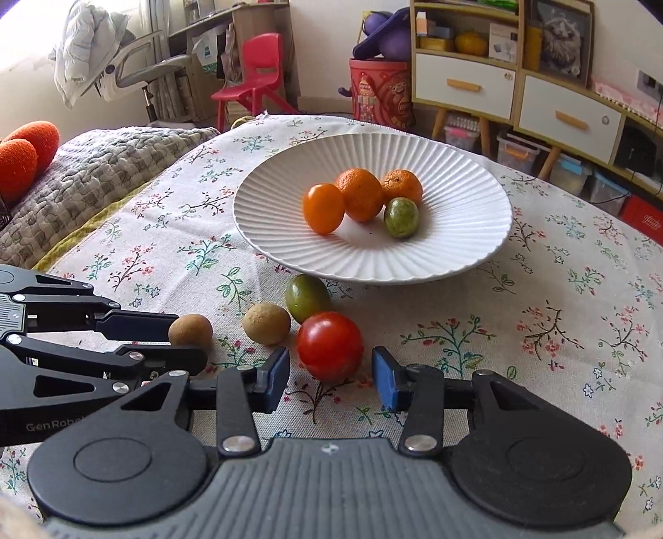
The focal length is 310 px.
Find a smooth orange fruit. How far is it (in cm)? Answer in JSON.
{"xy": [323, 209], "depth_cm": 21.5}
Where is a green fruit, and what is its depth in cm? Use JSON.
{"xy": [306, 295], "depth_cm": 17.7}
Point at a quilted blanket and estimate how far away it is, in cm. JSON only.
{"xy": [95, 166], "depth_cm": 32.5}
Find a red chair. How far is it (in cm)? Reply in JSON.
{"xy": [257, 70], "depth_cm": 121.9}
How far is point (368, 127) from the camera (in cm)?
39.2
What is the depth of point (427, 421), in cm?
6.4
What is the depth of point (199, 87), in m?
1.601
